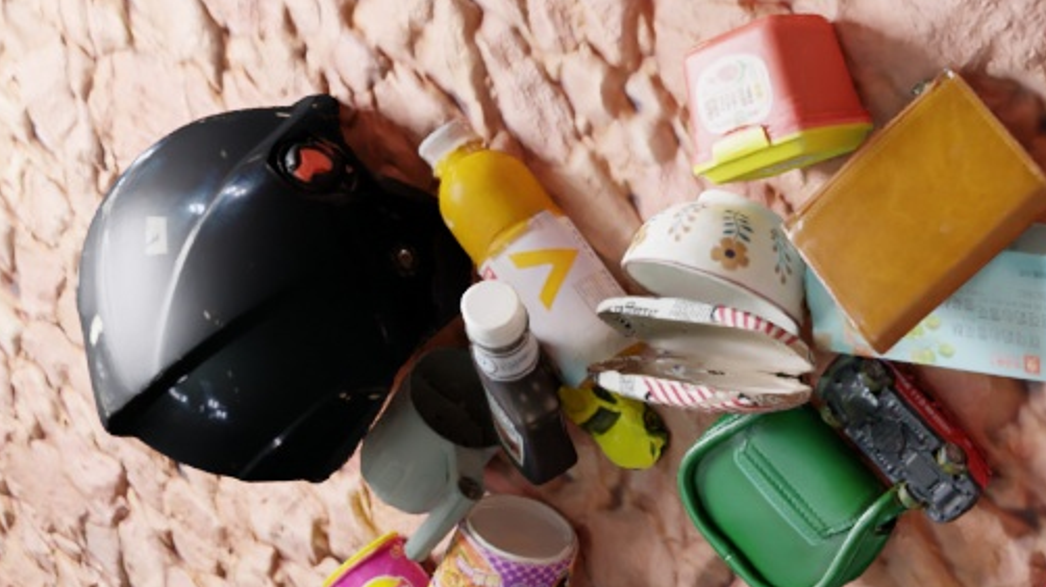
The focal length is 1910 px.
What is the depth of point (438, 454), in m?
1.30
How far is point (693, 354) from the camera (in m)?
1.11
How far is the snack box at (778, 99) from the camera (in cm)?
107.7
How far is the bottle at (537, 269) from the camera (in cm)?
123.6
